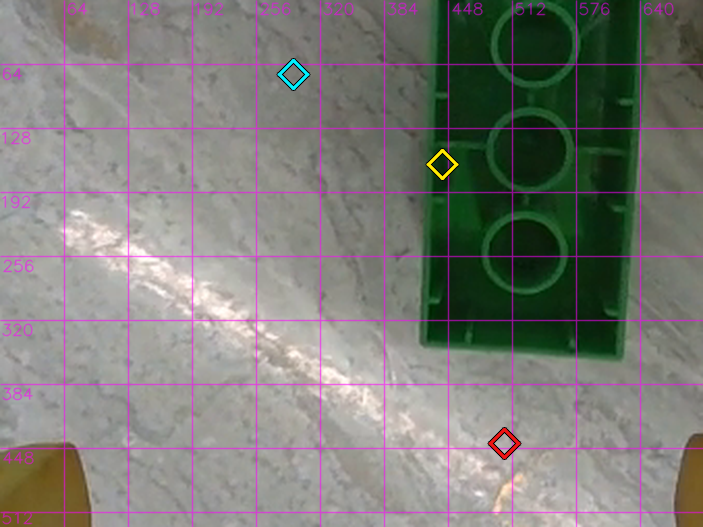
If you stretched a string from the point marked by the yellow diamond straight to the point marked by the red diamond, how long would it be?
About 58 millimetres
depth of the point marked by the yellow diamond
About 130 millimetres
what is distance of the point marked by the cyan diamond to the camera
About 147 millimetres
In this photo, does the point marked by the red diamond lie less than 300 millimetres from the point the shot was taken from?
Yes
